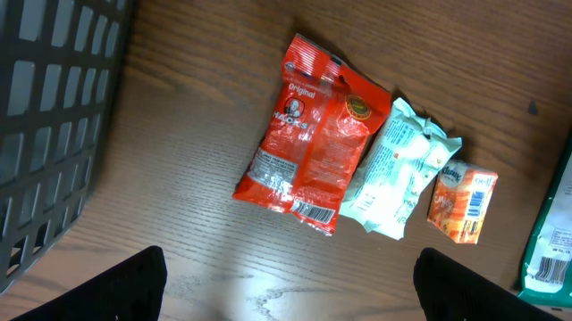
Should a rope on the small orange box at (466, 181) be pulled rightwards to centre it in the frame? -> no
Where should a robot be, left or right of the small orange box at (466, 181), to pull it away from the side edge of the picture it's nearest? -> left
